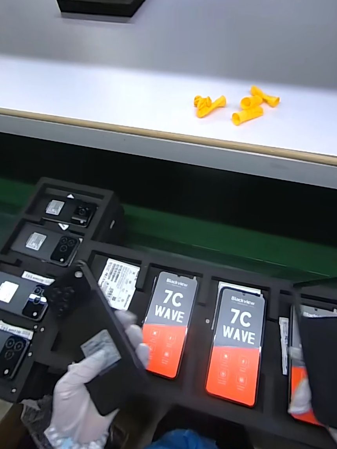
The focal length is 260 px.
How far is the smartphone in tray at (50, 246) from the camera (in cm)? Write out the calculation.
Endpoints: (17, 236), (76, 252)
Actual size ≈ 14.9 cm
Size in pixels = √((76 − 17)² + (252 − 236)²) = 61 px
Depth = focal length × actual size / size in pixels = 260 × 14.9 / 61 = 63.5 cm
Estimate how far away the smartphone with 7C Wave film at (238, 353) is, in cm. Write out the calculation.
Endpoints: (247, 288), (232, 402)
Actual size ≈ 18.3 cm
Size in pixels = √((247 − 232)² + (402 − 288)²) = 115 px
Depth = focal length × actual size / size in pixels = 260 × 18.3 / 115 = 41.4 cm
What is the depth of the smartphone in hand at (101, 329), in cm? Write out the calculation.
Endpoints: (61, 273), (126, 401)
Actual size ≈ 17.0 cm
Size in pixels = √((126 − 61)² + (401 − 273)²) = 144 px
Depth = focal length × actual size / size in pixels = 260 × 17.0 / 144 = 30.7 cm
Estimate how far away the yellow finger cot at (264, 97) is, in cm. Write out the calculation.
Endpoints: (250, 90), (278, 104)
Actual size ≈ 5.8 cm
Size in pixels = √((278 − 250)² + (104 − 90)²) = 31 px
Depth = focal length × actual size / size in pixels = 260 × 5.8 / 31 = 48.6 cm
